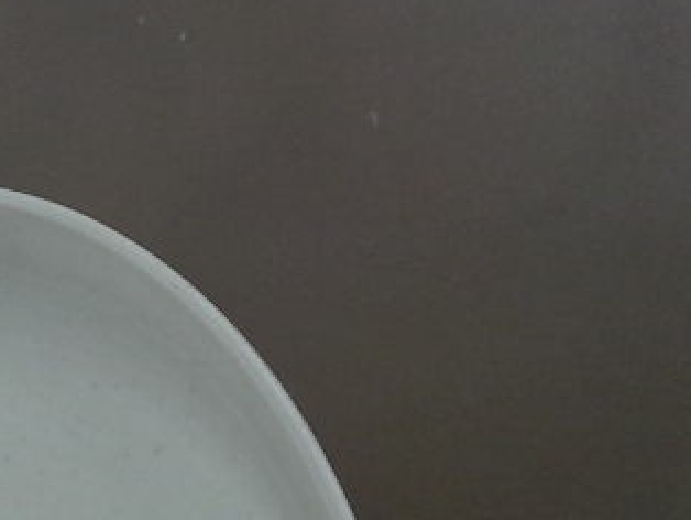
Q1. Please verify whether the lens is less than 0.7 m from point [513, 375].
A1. yes

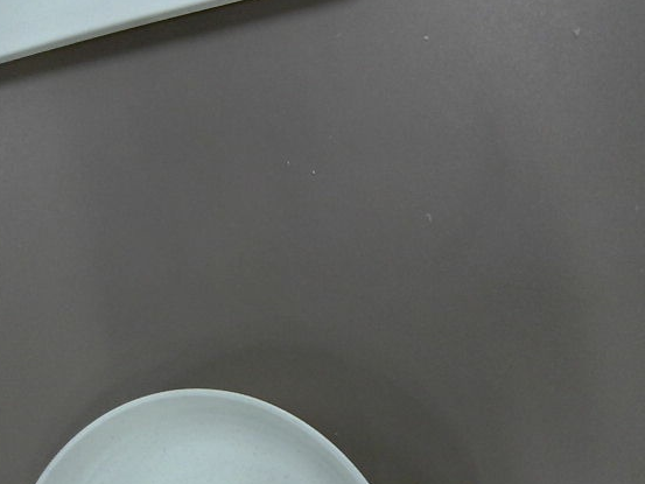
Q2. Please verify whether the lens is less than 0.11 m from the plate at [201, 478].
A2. no

